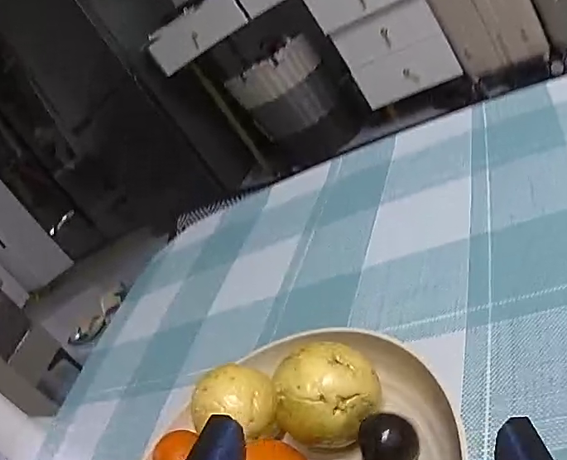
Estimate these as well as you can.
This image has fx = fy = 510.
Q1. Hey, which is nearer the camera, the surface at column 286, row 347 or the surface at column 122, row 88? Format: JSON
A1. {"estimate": "surface at column 286, row 347"}

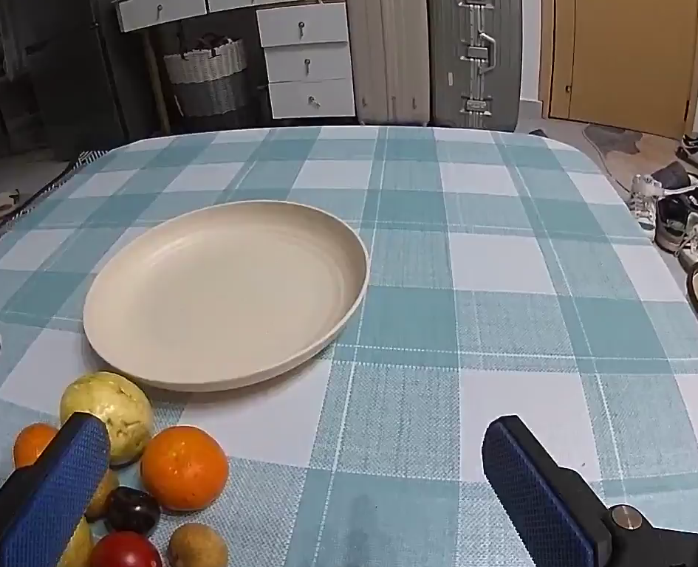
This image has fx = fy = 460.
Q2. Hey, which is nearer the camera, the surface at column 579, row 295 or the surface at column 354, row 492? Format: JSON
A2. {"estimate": "surface at column 354, row 492"}

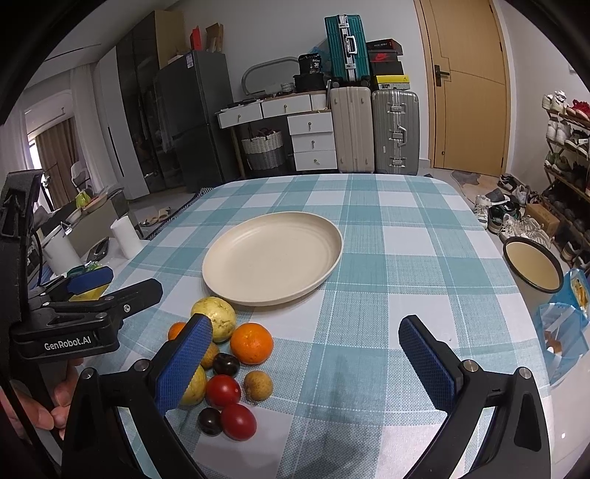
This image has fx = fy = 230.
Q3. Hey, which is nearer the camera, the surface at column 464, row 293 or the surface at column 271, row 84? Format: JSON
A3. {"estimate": "surface at column 464, row 293"}

